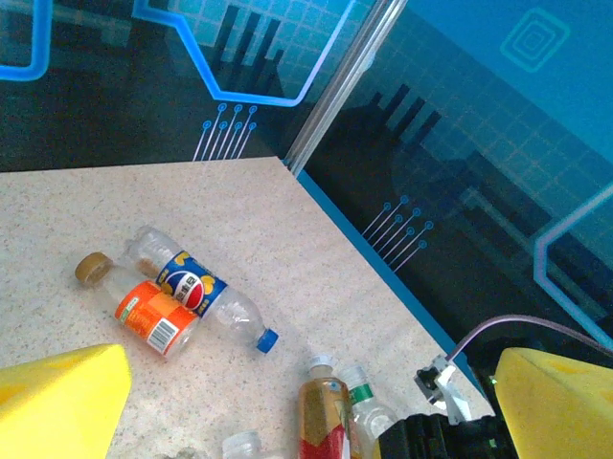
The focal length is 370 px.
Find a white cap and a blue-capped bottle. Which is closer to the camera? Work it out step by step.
White cap: at (318, 360), depth ≈ 52.6 cm
Blue-capped bottle: at (154, 253), depth ≈ 47.3 cm
Depths: 47.3 < 52.6
Answer: blue-capped bottle
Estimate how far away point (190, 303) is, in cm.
47.2
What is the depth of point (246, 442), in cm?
38.5
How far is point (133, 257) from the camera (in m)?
0.488
